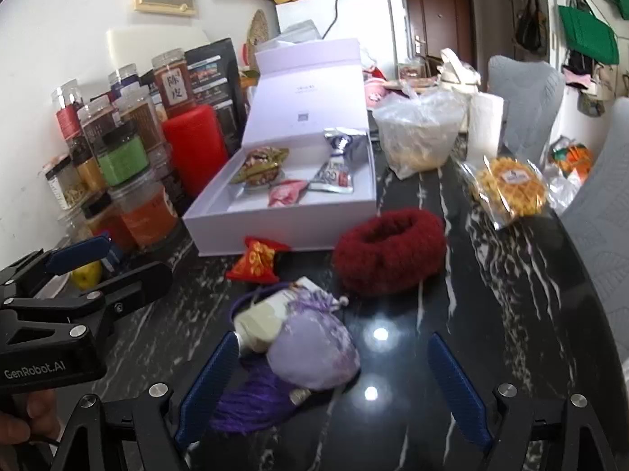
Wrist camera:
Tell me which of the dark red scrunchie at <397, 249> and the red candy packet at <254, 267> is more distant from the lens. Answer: When the dark red scrunchie at <397, 249> and the red candy packet at <254, 267> are compared by camera distance, the farther is the red candy packet.
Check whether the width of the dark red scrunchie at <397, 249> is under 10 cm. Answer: yes
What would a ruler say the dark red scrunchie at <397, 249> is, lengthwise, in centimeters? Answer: The length of the dark red scrunchie at <397, 249> is about 10.1 cm.
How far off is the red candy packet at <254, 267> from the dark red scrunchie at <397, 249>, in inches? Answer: The Euclidean distance from the dark red scrunchie at <397, 249> to the red candy packet at <254, 267> measures 5.3 in.
